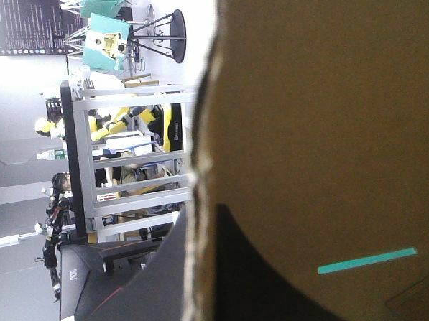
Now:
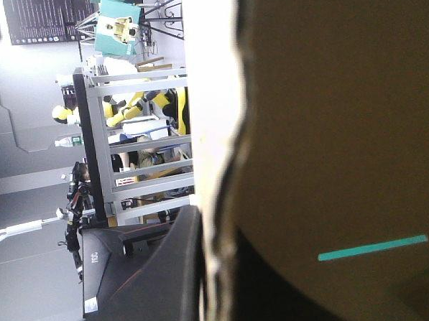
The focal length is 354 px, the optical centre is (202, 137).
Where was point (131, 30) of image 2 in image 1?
[119, 46]
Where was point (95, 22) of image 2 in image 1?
[83, 37]
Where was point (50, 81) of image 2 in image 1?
[35, 93]
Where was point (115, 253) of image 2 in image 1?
[95, 270]
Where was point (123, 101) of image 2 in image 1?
[109, 116]
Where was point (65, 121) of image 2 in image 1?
[48, 133]
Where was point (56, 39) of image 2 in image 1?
[42, 51]
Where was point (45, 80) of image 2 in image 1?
[29, 91]
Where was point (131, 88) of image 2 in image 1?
[117, 103]
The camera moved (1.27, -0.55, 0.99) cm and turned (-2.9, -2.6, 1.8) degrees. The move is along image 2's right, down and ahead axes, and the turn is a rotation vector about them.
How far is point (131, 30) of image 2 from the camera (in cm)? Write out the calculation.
In image 1: (119, 46)
Lens distortion: small
Corrected for the turn = (119, 46) rotated by (2.9, 2.6, -1.8) degrees = (132, 30)
Shift in x = 132 - 131 = 1 px, too small to triangulate
Estimated depth: about 306.4 cm
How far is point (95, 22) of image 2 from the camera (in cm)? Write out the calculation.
In image 1: (83, 37)
Lens distortion: small
Corrected for the turn = (83, 37) rotated by (2.9, 2.6, -1.8) degrees = (96, 23)
Shift in x = 96 - 95 = 1 px, too small to triangulate
Estimated depth: about 314.6 cm
